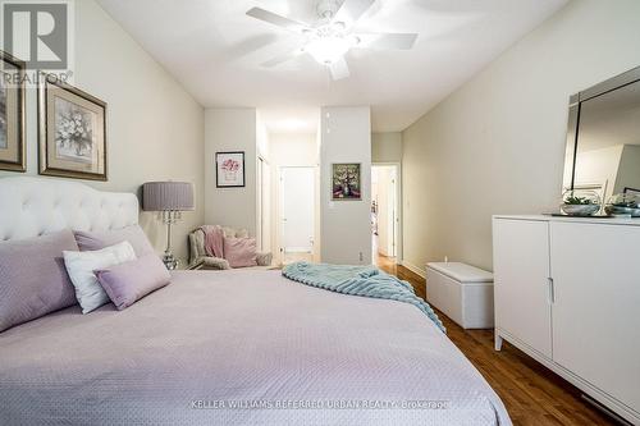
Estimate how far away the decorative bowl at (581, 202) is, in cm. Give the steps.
Opposite edges: (560, 205), (601, 205)
True size ≈ 25.2 cm
Apparent size = 601 − 560 = 41 px
Focal length ≈ 290 px
Depth = focal length × true size / apparent size = 290 × 25.2 / 41 = 178.2 cm
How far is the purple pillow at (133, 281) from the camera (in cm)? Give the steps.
Opposite edges: (105, 293), (162, 261)
True size ≈ 31.5 cm
Apparent size = √((162 − 105)² + (293 − 261)²) = 65 px
Depth = focal length × true size / apparent size = 290 × 31.5 / 65 = 140.5 cm
